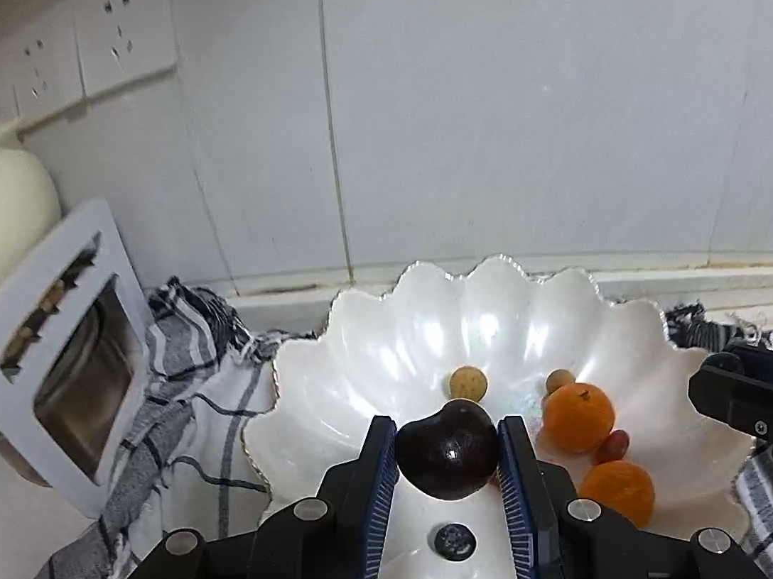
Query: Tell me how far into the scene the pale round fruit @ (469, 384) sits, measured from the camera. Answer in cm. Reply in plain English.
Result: Looking through the camera, the pale round fruit @ (469, 384) is about 29.6 cm away.
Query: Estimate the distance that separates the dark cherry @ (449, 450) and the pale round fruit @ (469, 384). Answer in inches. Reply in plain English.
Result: Measured in 3D, the distance from the dark cherry @ (449, 450) to the pale round fruit @ (469, 384) is 7.4 in.
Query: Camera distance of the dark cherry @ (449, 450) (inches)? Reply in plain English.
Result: From where the picture was taken, the dark cherry @ (449, 450) is about 4.3 in away.
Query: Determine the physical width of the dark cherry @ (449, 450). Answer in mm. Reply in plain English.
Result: Side to side, the width of the dark cherry @ (449, 450) is about 28 mm.
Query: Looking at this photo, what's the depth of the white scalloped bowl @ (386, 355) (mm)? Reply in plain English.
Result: The distance from the camera to the white scalloped bowl @ (386, 355) is 304 mm.
